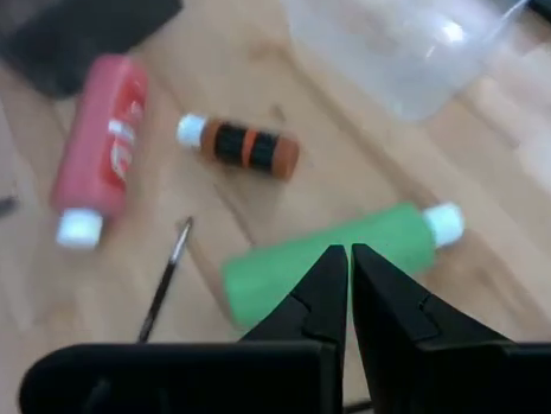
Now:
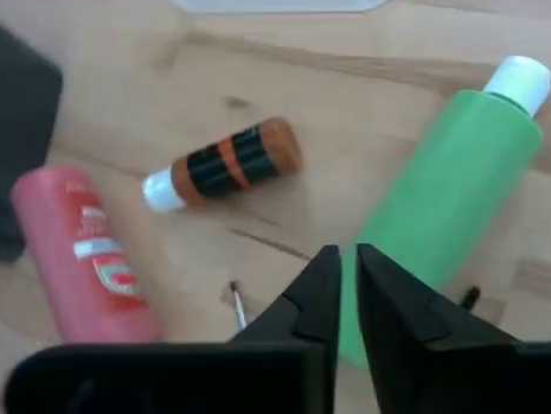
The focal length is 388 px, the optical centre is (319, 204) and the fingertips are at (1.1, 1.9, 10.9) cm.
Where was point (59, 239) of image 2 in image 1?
[105, 109]
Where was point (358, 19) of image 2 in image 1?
[387, 116]
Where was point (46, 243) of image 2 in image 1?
[94, 106]
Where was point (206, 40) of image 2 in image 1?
[288, 62]
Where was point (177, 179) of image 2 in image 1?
[206, 131]
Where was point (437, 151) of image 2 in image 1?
[372, 227]
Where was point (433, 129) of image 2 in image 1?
[378, 212]
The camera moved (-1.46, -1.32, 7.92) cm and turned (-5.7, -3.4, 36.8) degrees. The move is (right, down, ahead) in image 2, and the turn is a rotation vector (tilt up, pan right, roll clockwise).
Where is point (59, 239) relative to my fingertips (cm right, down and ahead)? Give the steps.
Same point in image 1: (105, 109)
Lens distortion: small
Corrected for the turn = (105, 109) rotated by (5.7, 3.4, -36.8) degrees = (105, 212)
Disparity in x = 105 - 59 = 46 px
Pixels from centre = 105 - 319 = -214 px
Depth = (focal length * move right - pixels from centre * move ahead) / disparity = (388 * (-1.46) - (-214) * 7.92) / 46 = (-566.48 - (-1694.88)) / 46 = 1128.4 / 46 = 24.5 cm
Right of the camera ~ -16.6 cm
Down from the camera ~ 2.2 cm
From the fingertips = (right, down, depth) - fingertips = (-16.6, 2.2, 24.5) - (1.1, 1.9, 10.9) = (-17.7, 0.3, 13.6) cm
Is that point where the fingertips would close? no
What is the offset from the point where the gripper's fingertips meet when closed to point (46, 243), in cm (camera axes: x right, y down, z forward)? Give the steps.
Same point in image 1: (94, 106)
Lens distortion: small
Corrected for the turn = (94, 106) rotated by (5.7, 3.4, -36.8) degrees = (95, 216)
Disparity in x = 95 - 46 = 49 px
Pixels from centre = 95 - 319 = -224 px
Depth = (focal length * move right - pixels from centre * move ahead) / disparity = (388 * (-1.46) - (-224) * 7.92) / 49 = (-566.48 - (-1774.08)) / 49 = 1207.6 / 49 = 24.6 cm
Right of the camera ~ -17.6 cm
Down from the camera ~ 2.5 cm
From the fingertips = (right, down, depth) - fingertips = (-17.6, 2.5, 24.6) - (1.1, 1.9, 10.9) = (-18.7, 0.6, 13.7) cm
Is that point where the fingertips would close? no
